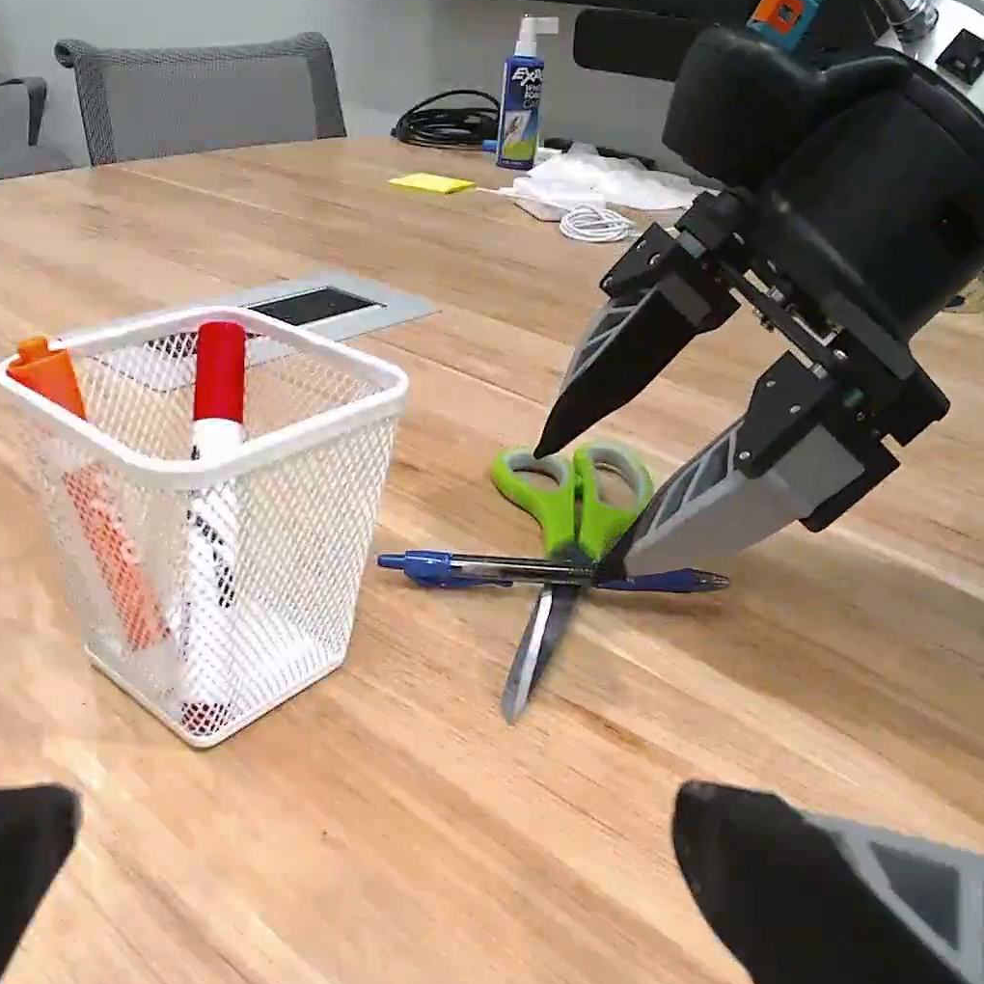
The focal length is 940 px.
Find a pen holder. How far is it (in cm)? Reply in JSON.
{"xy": [213, 573], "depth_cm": 25.4}
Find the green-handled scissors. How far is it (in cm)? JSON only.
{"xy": [557, 493], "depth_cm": 43.6}
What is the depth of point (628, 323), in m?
0.346
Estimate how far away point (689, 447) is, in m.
0.511
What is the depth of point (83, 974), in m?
0.230
